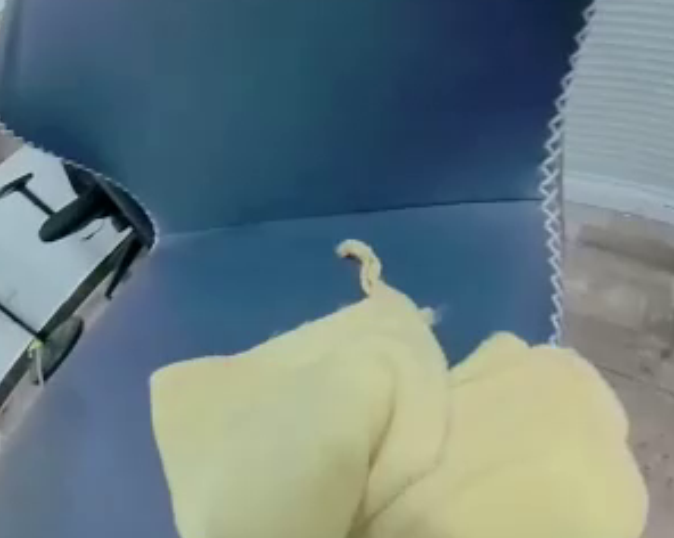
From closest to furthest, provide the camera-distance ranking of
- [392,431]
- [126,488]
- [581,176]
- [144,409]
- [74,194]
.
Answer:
[392,431], [126,488], [144,409], [581,176], [74,194]

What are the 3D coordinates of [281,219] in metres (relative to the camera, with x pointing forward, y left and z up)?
(0.262, 0.041, 0.037)

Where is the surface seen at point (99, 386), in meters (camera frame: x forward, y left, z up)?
(0.213, 0.180, -0.079)

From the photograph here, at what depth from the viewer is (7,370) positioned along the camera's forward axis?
4.227 feet

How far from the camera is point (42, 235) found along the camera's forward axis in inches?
44.33

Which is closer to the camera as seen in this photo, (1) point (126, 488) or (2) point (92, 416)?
(1) point (126, 488)

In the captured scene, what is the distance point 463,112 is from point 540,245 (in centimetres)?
7.0

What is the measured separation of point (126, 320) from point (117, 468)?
0.154 m

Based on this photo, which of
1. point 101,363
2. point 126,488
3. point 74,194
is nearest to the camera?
point 126,488

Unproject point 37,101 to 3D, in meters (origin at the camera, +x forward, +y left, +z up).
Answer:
(0.254, 0.260, 0.175)

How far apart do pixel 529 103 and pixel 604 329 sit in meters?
0.608

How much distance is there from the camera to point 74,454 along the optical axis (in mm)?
168

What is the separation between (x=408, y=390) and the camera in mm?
112

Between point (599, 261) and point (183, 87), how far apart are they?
2.710 feet

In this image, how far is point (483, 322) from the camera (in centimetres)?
13.9

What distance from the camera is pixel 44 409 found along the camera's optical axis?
224 millimetres

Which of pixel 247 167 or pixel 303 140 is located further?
pixel 247 167

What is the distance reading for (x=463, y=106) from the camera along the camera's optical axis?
16.0cm

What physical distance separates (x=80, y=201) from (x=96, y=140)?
3.747ft

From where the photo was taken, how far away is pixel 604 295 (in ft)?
2.040

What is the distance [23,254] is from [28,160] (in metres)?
0.480

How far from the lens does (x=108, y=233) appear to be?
1.753 meters

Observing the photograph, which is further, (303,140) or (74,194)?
(74,194)
